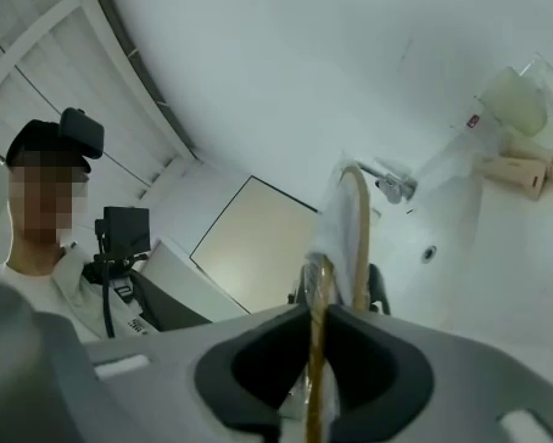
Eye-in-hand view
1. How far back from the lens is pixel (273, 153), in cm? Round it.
Roughly 106 cm from the viewpoint.
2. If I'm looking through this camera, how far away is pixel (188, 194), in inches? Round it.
Looks like 84 in.
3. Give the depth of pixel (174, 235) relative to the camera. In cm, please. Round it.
Roughly 203 cm.
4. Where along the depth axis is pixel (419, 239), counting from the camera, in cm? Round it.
It's roughly 53 cm from the lens.
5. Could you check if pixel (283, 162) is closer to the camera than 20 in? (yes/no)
No
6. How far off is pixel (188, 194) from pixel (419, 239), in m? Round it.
Around 2.26 m, point to point.
